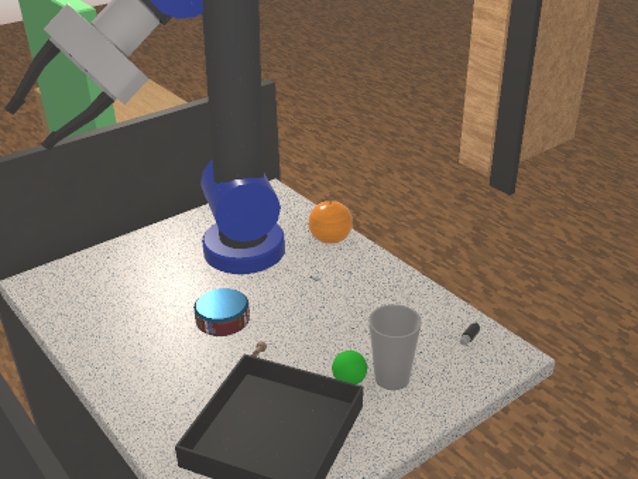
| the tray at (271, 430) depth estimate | 101.9 cm |
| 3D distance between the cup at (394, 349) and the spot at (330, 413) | 12.3 cm |
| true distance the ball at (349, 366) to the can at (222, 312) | 23.2 cm |
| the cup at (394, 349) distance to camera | 102.8 cm |
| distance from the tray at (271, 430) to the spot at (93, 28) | 62.0 cm |
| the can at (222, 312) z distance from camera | 117.9 cm |
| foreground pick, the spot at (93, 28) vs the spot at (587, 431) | the spot at (93, 28) |
